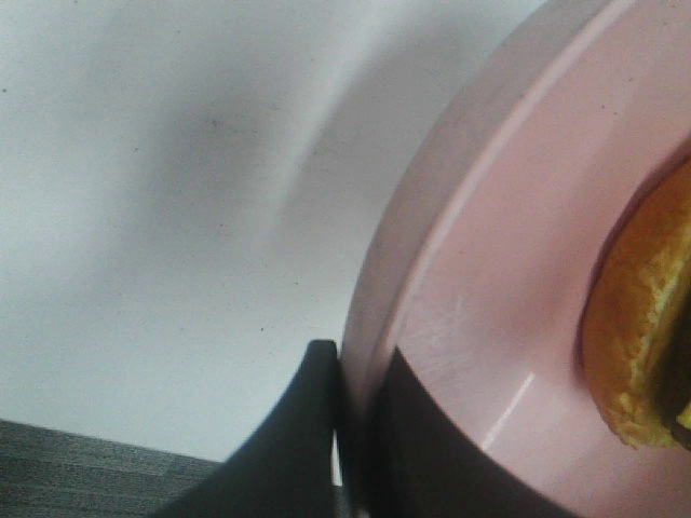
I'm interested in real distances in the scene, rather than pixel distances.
(1) Estimate the distance that separates point (22, 478) and point (374, 191). Roughly is fine. Answer in a sentence.
Solution: In the real scene, point (22, 478) and point (374, 191) are separated by 0.16m, point to point.
(2) Estimate the distance that separates point (310, 424) and point (179, 344). Roughly is fine. Answer in a sentence.
Solution: In the real scene, point (310, 424) and point (179, 344) are separated by 0.12m, point to point.
(3) Estimate the distance that separates point (41, 179) and point (327, 451). Roughly is fine. Answer in a sentence.
Solution: In the real scene, point (41, 179) and point (327, 451) are separated by 0.13m, point to point.
(4) In terms of depth, which comes first from the camera: point (41, 179) or point (179, 344)? Answer in a sentence.
Solution: Between point (41, 179) and point (179, 344), the one that comes first in depth is point (41, 179).
(5) Need the farther of point (373, 422) and point (374, 191) from the camera. Answer in a sentence.
Solution: Of the two, point (373, 422) and point (374, 191), the farther is point (374, 191).
